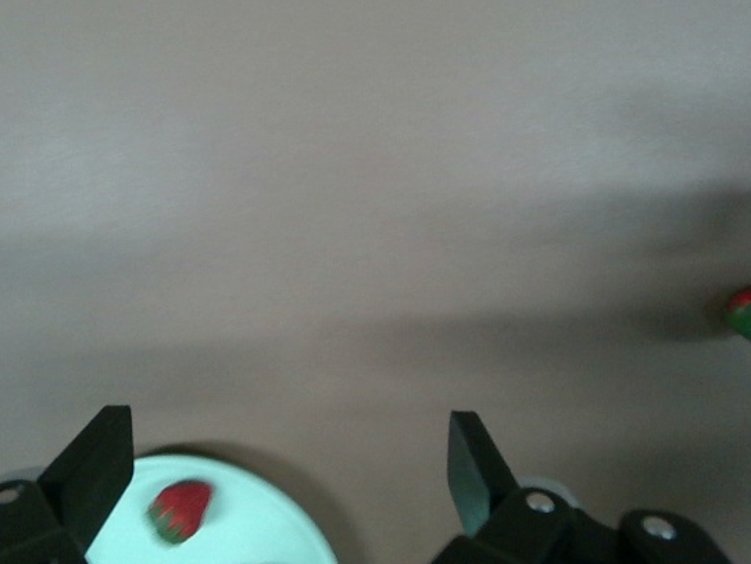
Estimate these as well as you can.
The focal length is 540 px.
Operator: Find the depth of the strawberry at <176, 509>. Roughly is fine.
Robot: 12 inches
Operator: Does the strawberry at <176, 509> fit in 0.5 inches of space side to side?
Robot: no
